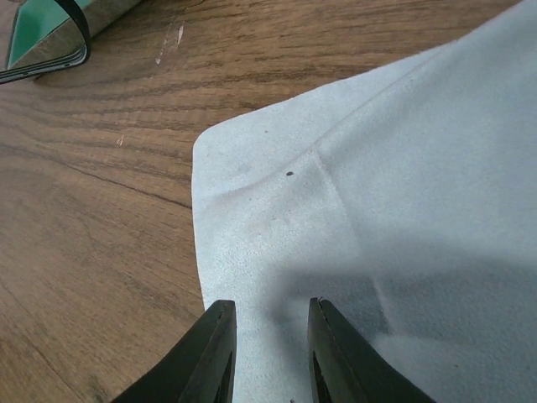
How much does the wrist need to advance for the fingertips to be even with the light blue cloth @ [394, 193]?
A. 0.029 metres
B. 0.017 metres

B. 0.017 metres

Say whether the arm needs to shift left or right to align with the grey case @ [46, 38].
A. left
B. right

A. left

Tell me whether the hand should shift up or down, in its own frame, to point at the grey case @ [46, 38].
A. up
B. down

A. up

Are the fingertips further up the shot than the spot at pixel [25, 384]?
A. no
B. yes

B. yes

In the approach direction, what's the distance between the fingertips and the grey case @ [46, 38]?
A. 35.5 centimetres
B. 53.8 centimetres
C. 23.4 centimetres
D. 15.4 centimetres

D. 15.4 centimetres

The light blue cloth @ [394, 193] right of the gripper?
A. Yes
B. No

A. Yes

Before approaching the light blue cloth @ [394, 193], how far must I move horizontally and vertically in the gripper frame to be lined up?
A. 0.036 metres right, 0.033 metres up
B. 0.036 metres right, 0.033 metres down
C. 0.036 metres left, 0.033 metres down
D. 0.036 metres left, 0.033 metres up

A. 0.036 metres right, 0.033 metres up

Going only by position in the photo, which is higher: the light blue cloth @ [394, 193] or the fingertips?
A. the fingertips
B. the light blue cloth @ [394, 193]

B. the light blue cloth @ [394, 193]

